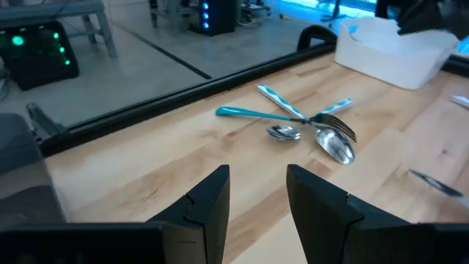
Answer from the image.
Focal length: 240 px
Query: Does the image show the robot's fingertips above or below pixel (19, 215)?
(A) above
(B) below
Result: A
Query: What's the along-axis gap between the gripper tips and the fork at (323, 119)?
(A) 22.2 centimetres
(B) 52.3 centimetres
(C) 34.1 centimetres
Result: A
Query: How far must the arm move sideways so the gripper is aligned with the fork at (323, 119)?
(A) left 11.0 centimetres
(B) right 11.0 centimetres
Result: B
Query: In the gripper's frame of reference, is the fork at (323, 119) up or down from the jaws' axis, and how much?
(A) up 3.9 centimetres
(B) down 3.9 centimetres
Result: B
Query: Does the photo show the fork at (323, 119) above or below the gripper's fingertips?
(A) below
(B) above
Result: B
